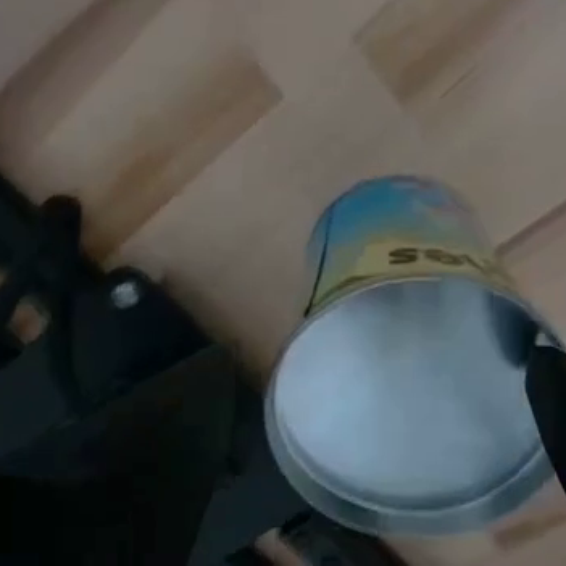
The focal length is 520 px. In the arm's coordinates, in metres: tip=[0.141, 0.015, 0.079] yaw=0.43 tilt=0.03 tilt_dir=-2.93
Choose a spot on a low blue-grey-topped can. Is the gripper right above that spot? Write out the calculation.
Low blue-grey-topped can: pixel (379, 474)
Spot straight below the gripper: (378, 245)
Offset right in the image ≈ -0.002 m
Offset up in the image ≈ -0.033 m
Image right, in the arm's axes = (cos(yaw), sin(yaw)) = (cos(0.43), sin(0.43)) = (0.909, 0.417)
Image up, in the arm's axes = (-sin(yaw), cos(yaw)) = (-0.417, 0.909)
Move = offset right × image right + offset up × image up = -0.002 × (0.909, 0.417) + (-0.033) × (-0.417, 0.909) = (0.012, -0.031) m
Goal = tip + move = (0.141, 0.015) + (0.012, -0.031) = (0.153, -0.016) m
Length of the move = √(0.012² + (-0.031)²) = 0.033 m
Lined up (within 0.02 m)? 0.033 ≥ 0.02, so no
